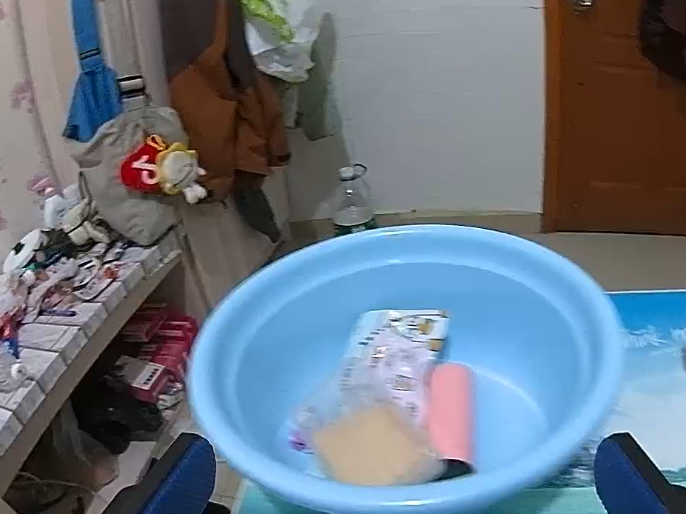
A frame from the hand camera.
Is the pink roll's width under 0.078 meters?
1: No 2: Yes
2
I'd like to know the distance between the pink roll @ [453, 407] and the printed packet @ [398, 355].
1: 0.110 meters 2: 0.060 meters
2
how far the blue basin @ [331, 322] from the cluttered low shelf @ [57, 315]
1: 1.607 meters 2: 0.356 meters 3: 3.412 meters 4: 0.757 meters
4
